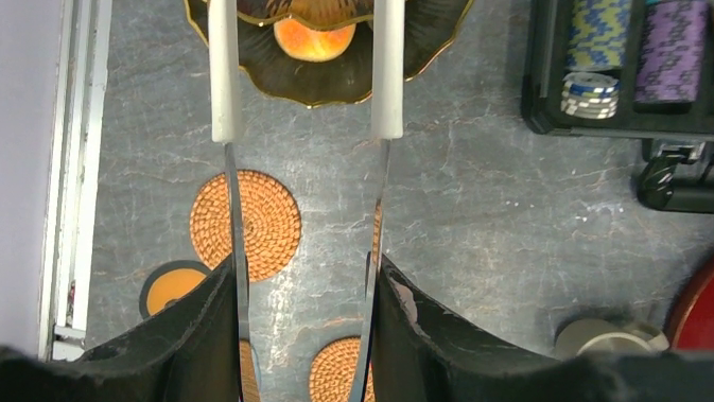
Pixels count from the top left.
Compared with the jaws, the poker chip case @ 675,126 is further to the right in the image.
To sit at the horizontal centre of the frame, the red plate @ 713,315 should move left.
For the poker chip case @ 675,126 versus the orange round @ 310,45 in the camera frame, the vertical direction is down.
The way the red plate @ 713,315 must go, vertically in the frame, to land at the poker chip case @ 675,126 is up.
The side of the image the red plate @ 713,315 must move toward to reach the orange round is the left.
